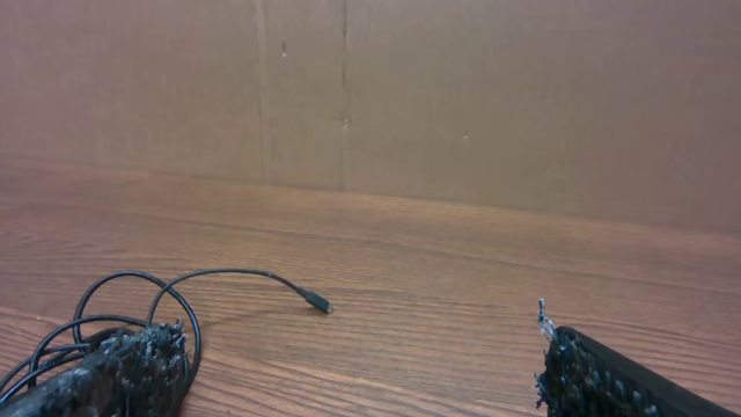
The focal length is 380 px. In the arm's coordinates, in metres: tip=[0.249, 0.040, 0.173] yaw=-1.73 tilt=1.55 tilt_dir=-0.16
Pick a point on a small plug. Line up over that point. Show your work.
Small plug: at (315, 299)
Spot straight below the gripper: below the picture
Gap right in the picture: about -0.047 m
Gap up in the picture: about 0.232 m
Picture right, in the arm's axes = (cos(yaw), sin(yaw)) = (cos(-1.73), sin(-1.73)) = (-0.159, -0.987)
Picture up, in the arm's axes = (-sin(yaw), cos(yaw)) = (0.987, -0.159)
Move = gap right * picture right + gap up * picture up = -0.047 * (-0.159, -0.987) + 0.232 * (0.987, -0.159) = (0.236, 0.010) m
Goal = tip + move = (0.249, 0.040) + (0.236, 0.010) = (0.485, 0.050) m
Distance to move = sqrt(0.236^2 + 0.010^2) = 0.236 m
Lined up before the move (within 0.02 m)? 0.236 >= 0.02, so no
